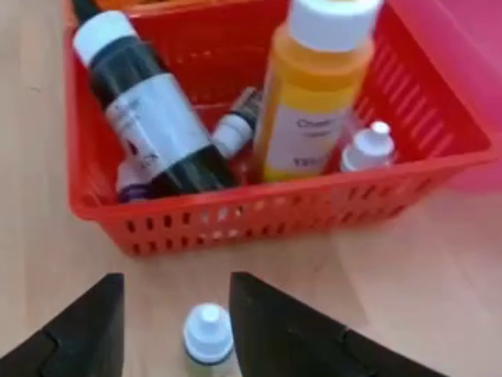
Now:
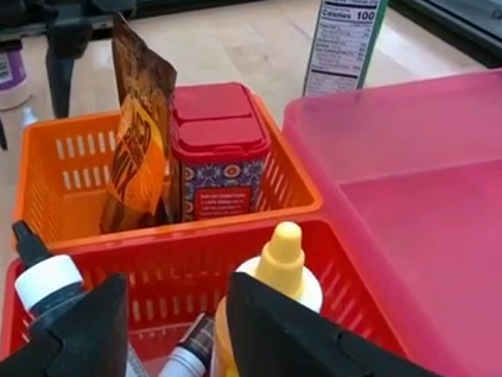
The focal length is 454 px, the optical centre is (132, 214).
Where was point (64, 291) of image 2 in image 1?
[120, 42]
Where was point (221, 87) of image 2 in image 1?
out of view
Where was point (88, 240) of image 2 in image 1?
[139, 7]
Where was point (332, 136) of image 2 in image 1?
out of view
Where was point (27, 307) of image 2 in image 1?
[85, 62]
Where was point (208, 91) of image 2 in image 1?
out of view
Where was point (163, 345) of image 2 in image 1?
[206, 124]
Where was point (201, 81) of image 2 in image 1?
out of view
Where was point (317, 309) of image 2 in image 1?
[380, 0]
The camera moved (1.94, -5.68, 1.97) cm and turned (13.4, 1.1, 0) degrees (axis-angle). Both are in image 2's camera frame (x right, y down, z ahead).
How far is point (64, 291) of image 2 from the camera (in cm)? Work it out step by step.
Match in image 1: (120, 42)
Lens distortion: small
Without the rotation = (120, 42) rotated by (-13.4, -1.1, 0) degrees = (112, 155)
Parallax in y = 155 − 291 = -136 px
Pixels from centre = 155 − 214 = -59 px
Depth = (focal length × move down − pixels from centre × move ahead) ÷ parallax = (454 × (-5.68) − (-59) × 1.97) ÷ (-136) = (-2578.72 − (-116.23)) ÷ (-136) = -2462.49 ÷ (-136) = 18.1 cm
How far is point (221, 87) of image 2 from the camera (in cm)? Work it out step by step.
Match in image 1: out of view, so can't triangulate
Estimated depth ≈ 24.8 cm
